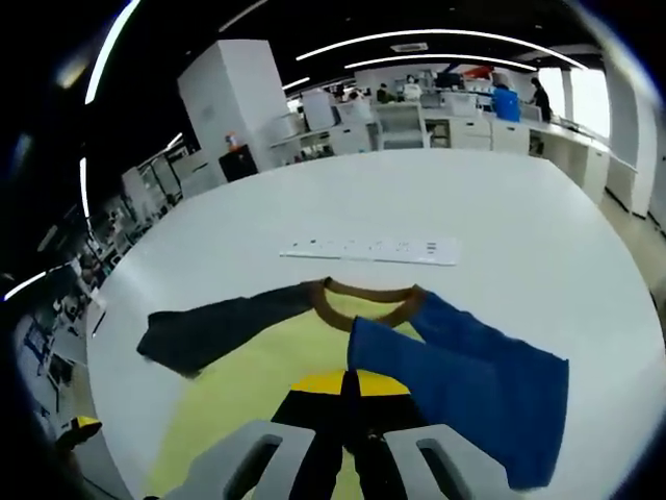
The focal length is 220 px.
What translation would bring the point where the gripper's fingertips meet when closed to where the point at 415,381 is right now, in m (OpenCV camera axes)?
(0.049, 0.044, 0.037)

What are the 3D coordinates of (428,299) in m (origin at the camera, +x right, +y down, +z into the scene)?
(0.092, 0.036, 0.231)

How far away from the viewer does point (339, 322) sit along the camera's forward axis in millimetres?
241

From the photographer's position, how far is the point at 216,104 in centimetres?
171.2

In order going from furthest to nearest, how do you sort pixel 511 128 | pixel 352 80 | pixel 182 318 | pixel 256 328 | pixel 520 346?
pixel 352 80 > pixel 511 128 > pixel 182 318 > pixel 256 328 > pixel 520 346

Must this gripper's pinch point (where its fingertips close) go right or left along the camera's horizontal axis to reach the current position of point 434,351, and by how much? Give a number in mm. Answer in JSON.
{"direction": "right", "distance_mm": 71}

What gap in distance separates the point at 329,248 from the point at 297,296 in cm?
10.5

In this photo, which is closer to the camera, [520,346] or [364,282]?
[520,346]

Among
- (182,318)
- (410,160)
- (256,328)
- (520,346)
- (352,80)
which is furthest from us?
(352,80)

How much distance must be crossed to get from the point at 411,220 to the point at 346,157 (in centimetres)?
54.1

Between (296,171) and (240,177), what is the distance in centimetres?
172.7

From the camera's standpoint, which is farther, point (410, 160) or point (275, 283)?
point (410, 160)

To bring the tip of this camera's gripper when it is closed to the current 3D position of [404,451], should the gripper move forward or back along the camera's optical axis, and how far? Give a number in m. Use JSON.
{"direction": "back", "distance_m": 0.082}

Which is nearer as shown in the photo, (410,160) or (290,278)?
(290,278)

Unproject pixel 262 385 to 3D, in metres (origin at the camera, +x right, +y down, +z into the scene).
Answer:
(-0.088, 0.127, 0.200)

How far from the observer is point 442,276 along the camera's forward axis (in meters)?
0.26

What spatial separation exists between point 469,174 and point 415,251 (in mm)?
342

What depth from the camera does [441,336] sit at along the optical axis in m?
0.20

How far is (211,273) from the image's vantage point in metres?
0.40

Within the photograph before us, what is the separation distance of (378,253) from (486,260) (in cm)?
15.7

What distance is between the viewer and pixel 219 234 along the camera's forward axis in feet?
1.75

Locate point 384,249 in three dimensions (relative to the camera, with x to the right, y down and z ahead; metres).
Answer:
(0.058, -0.025, 0.324)

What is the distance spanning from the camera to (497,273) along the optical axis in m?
0.24

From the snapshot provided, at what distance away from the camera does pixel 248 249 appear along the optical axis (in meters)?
0.42

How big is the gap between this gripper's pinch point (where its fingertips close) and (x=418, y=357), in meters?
0.08

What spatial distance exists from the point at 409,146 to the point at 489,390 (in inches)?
79.37

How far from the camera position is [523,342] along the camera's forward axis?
160 mm
